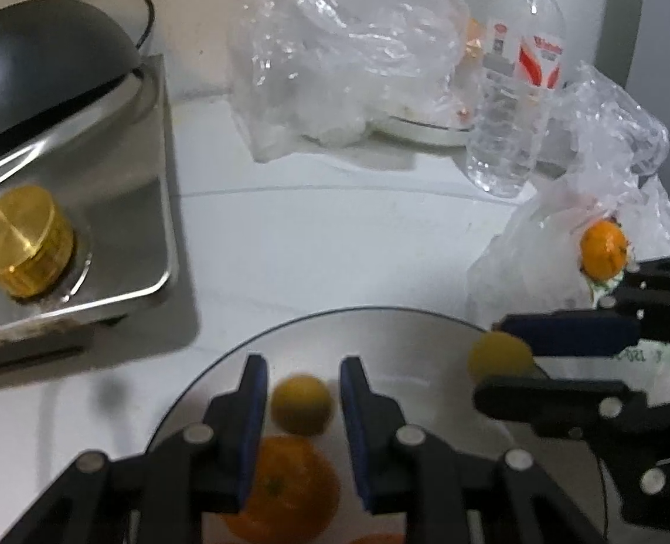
| closest to lens, the steel induction cooker at pixel (x=116, y=228) or the white dish at pixel (x=427, y=135) | the steel induction cooker |
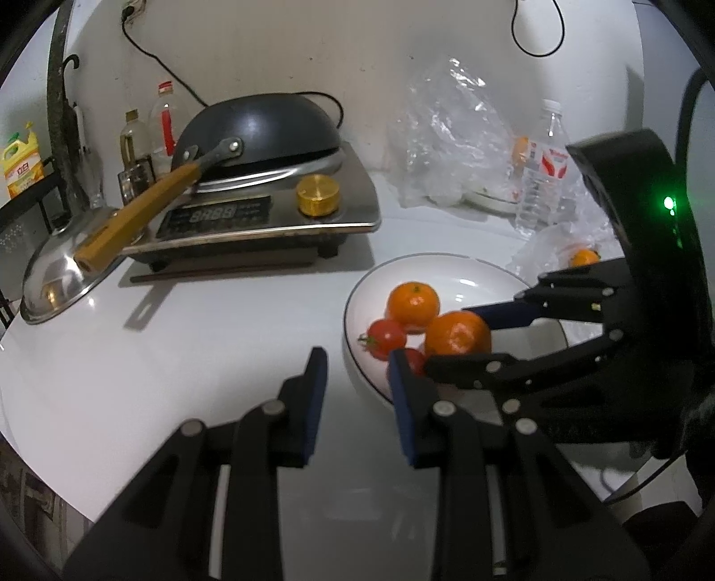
| closest to lens, the white table at pixel (x=179, y=335) or the spot at (x=476, y=151) | the white table at pixel (x=179, y=335) |
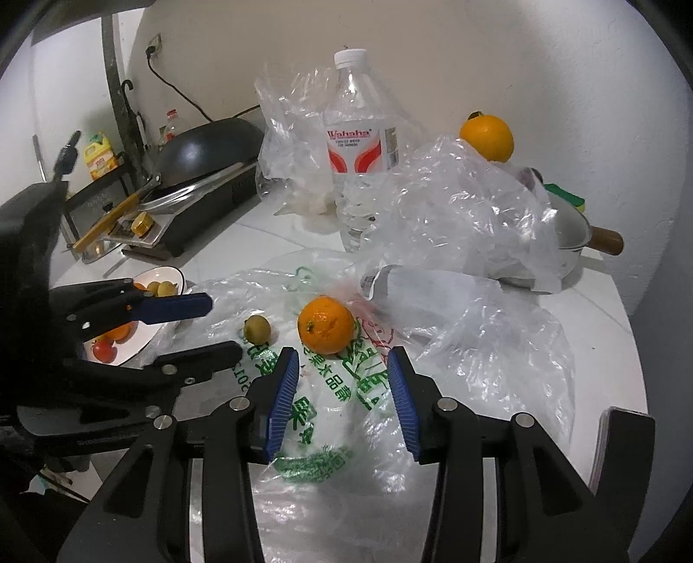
| closest to lens, the orange mandarin at pixel (x=326, y=318) or the spot at (x=230, y=306) | the orange mandarin at pixel (x=326, y=318) |
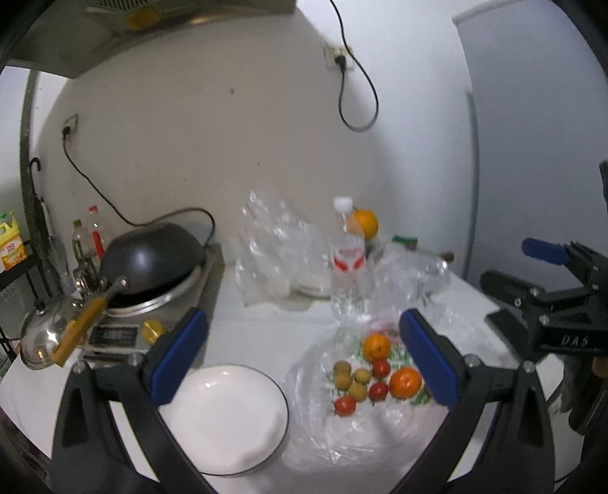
| closest to lens, the black wok at pixel (x=150, y=258) or the spot at (x=413, y=428) | the spot at (x=413, y=428) |
